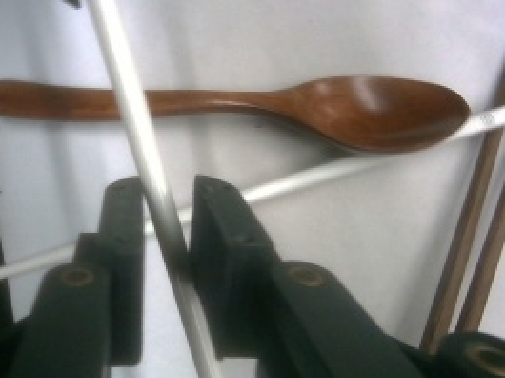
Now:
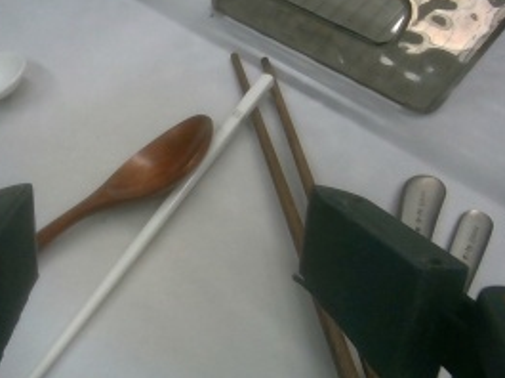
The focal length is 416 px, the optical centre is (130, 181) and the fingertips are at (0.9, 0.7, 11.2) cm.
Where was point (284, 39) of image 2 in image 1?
out of view
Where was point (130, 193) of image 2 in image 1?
[312, 121]
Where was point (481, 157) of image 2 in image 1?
out of view
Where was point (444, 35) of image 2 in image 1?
out of view
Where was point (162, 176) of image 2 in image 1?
[365, 130]
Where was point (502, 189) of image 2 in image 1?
out of view
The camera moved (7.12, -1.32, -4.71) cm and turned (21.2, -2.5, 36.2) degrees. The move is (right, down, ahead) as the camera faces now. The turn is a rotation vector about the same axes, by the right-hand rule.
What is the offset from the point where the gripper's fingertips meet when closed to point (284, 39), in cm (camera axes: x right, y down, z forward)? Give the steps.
Same point in image 1: out of view, so can't triangulate
Depth ≈ 25.0 cm
Right of the camera = (x - centre x) · depth / focal length = (284 - 130) · 25.0 / 416 = 9.3 cm
Down from the camera = (y - centre y) · depth / focal length = (39 - 181) · 25.0 / 416 = -8.5 cm
From the fingertips = (right, down, depth) - fingertips = (9.3, -8.5, 25.0) - (0.9, 0.7, 11.2) = (8.4, -9.2, 13.8) cm
Would the fingertips close on that exact spot? no
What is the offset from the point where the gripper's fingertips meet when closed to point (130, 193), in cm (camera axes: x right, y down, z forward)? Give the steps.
Same point in image 1: (312, 121)
Lens distortion: small
With the camera's turn undone = (312, 121) rotated by (-21.2, 2.5, -36.2) degrees = (303, 165)
Disparity in x = 303 - 130 = 173 px
Pixels from centre = 303 - 130 = 173 px
Depth = (focal length · move right - pixels from centre · move ahead) / disparity = (416 · 7.12 - 173 · (-4.71)) / 173 = (2961.92 - (-814.83)) / 173 = 3776.75 / 173 = 21.8 cm
Right of the camera = (x - centre x) · depth / focal length = (130 - 130) · 21.8 / 416 = 0.0 cm
Down from the camera = (y - centre y) · depth / focal length = (193 - 181) · 21.8 / 416 = 0.6 cm
From the fingertips = (right, down, depth) - fingertips = (0.0, 0.6, 21.8) - (0.9, 0.7, 11.2) = (-0.9, -0.1, 10.6) cm
Would the fingertips close on that exact spot? no
